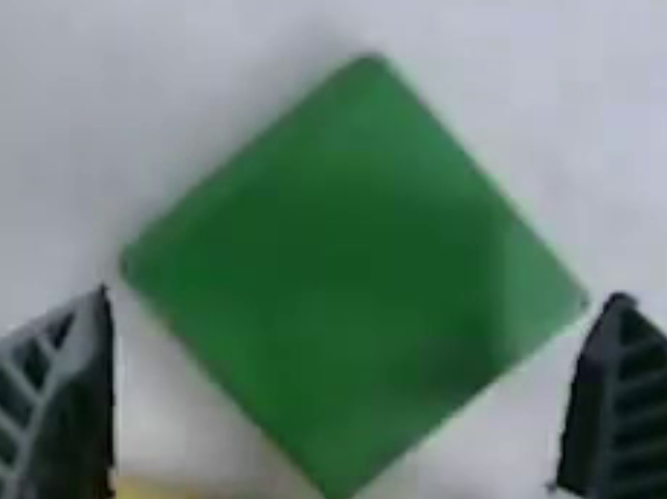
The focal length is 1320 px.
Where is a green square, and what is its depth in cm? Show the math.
Pixel: (349, 277)
Edges: (242, 151), (461, 407)
Size in pixels = sqrt((461 - 242)**2 + (407 - 151)**2) = 337 px
Physical size ~ 3.5 cm
Depth = focal length * physical size / size in pixels = 1320 * 3.5 / 337 = 13.7 cm
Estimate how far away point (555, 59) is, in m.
0.14
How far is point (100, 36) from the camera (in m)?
0.13
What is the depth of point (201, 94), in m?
0.13
